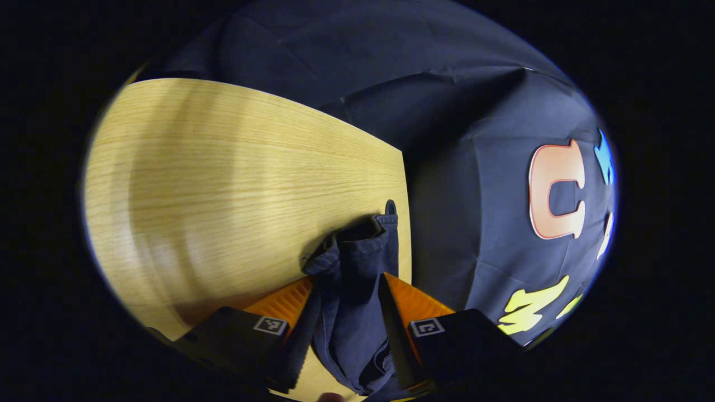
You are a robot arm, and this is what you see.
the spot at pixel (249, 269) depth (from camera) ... 4 inches
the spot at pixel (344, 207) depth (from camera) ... 7 inches
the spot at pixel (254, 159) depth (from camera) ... 4 inches
